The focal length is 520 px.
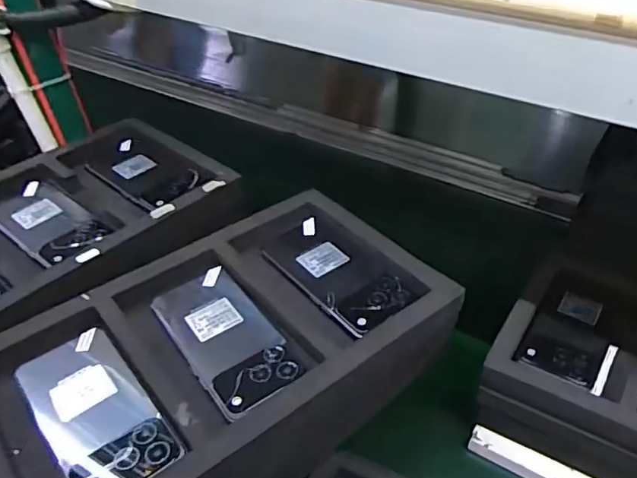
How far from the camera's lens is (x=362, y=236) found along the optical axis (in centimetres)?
50.9

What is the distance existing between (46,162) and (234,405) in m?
0.469

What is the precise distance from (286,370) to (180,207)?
0.248m

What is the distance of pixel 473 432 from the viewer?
512mm

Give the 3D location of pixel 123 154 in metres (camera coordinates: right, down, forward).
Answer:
(-0.244, -0.100, 0.707)

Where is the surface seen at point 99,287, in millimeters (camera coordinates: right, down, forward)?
(-201, 49, 501)

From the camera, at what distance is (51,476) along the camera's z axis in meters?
0.364

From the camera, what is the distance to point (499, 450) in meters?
0.492

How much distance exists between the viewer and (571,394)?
1.447 ft

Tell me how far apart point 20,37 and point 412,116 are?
965 millimetres

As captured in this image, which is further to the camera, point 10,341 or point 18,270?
point 18,270

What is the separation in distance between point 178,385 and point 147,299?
0.113 meters

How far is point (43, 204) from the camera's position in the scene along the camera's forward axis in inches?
25.64

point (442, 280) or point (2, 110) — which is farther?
point (2, 110)

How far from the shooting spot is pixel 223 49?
187.8 cm

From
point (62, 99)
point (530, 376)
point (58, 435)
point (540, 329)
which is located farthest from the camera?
point (62, 99)

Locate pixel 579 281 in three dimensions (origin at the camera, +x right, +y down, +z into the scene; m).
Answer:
(0.286, 0.048, 0.548)

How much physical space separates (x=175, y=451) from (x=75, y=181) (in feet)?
1.399

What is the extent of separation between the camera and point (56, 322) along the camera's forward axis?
0.469 m

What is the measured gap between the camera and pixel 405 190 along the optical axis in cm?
79.4

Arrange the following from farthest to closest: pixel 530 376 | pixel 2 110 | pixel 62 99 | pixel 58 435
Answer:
pixel 2 110 > pixel 62 99 > pixel 530 376 > pixel 58 435

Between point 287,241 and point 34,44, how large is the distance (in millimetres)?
411

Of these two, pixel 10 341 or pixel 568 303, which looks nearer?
pixel 10 341
